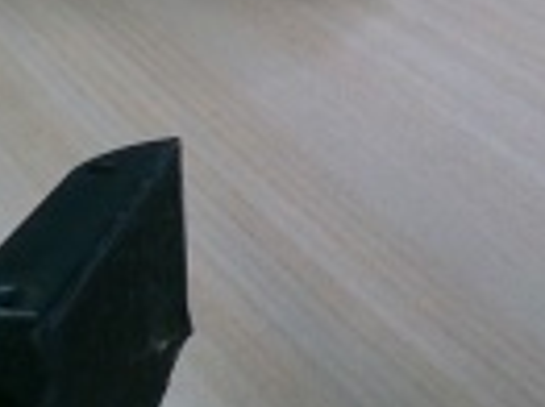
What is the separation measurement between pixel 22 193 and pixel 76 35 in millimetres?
38

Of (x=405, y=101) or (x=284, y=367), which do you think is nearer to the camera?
(x=284, y=367)

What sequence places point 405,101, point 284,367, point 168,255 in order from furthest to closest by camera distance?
point 405,101, point 284,367, point 168,255

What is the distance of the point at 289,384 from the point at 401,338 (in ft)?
0.06

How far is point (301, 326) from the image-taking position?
0.477 feet

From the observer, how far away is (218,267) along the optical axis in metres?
0.15

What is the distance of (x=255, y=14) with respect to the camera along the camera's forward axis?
184 mm

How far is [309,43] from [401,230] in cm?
4.7

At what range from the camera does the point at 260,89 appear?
0.17 metres

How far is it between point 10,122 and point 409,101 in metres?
0.08

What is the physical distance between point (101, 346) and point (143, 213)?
0.01 m

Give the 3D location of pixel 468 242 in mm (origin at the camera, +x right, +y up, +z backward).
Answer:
(32, -6, -147)

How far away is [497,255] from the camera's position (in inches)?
5.71

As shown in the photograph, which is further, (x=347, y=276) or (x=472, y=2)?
(x=472, y=2)

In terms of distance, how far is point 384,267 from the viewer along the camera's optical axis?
14.8cm

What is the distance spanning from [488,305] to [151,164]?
0.07m

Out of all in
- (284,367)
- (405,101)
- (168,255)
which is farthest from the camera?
(405,101)

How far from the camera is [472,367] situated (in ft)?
0.45

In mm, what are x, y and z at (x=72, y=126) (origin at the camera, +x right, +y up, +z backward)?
(-37, 15, -177)

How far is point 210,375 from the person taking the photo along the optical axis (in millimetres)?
144

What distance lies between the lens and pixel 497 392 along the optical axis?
13.3cm

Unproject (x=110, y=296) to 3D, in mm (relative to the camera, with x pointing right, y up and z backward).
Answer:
(-13, -8, -77)
